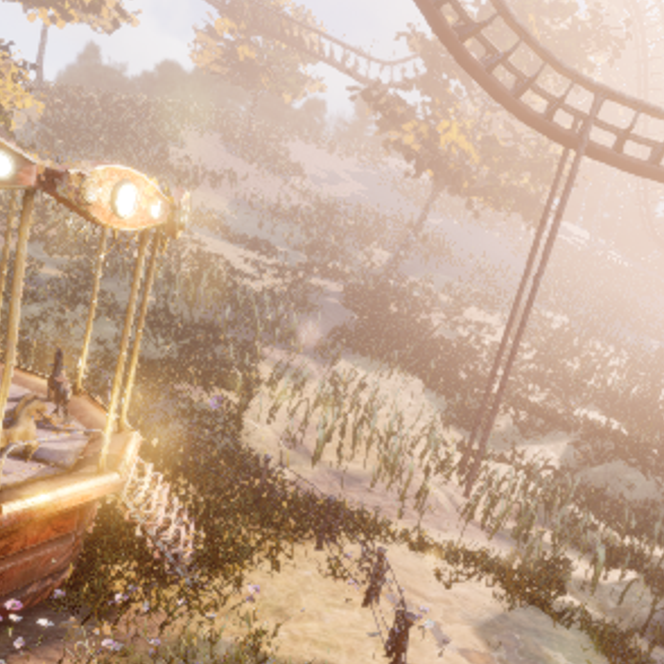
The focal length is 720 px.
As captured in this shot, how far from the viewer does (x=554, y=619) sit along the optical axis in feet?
37.0

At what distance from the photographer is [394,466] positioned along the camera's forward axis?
55.0ft

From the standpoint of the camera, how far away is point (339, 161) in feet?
232

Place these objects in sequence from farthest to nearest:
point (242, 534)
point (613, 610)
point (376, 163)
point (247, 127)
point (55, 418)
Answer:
point (376, 163), point (247, 127), point (613, 610), point (242, 534), point (55, 418)

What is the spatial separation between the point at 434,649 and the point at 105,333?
15234 mm

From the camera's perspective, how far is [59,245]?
1156 inches

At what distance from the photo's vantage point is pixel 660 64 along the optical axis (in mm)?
67431

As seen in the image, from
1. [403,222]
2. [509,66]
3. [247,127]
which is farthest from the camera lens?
[247,127]

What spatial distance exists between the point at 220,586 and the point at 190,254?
25.1m

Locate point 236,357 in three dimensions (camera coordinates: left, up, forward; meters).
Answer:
(2.93, -0.97, 23.04)

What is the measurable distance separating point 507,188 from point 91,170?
33200 millimetres

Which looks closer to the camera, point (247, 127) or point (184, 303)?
point (184, 303)

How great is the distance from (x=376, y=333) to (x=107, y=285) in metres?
10.9

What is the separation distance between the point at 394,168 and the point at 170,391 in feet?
204

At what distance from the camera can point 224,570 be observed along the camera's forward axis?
10.8 metres

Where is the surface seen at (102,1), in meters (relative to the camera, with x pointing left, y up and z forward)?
(11.18, 15.86, 40.44)

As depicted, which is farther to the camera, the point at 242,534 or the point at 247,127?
the point at 247,127

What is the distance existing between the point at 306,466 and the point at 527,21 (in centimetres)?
2769

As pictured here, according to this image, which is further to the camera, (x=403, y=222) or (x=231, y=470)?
(x=403, y=222)

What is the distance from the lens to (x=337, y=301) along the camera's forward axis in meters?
35.3

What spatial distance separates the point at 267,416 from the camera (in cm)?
1838

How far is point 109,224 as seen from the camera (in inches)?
325

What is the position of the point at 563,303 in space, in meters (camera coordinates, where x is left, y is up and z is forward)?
(-14.97, 1.55, 46.56)
